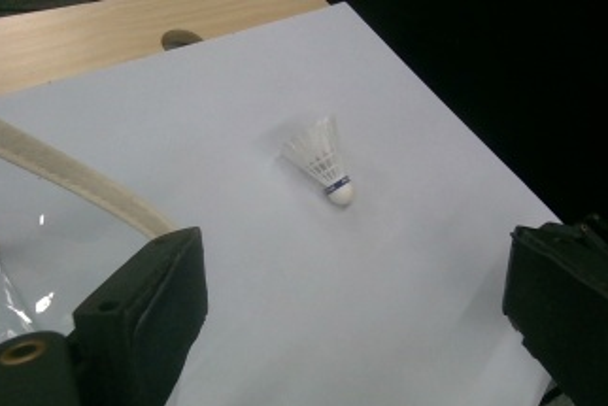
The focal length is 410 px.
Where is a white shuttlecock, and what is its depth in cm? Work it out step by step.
Location: (310, 148)
Edges: (304, 130), (350, 201)
Size in the image = √((350 - 304)² + (201 - 130)²) = 85 px
True size ≈ 7.9 cm
Distance = focal length · true size / size in the image = 410 · 7.9 / 85 = 38.1 cm
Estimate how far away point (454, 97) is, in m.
0.768
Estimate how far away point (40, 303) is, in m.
0.272
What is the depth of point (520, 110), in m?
0.746
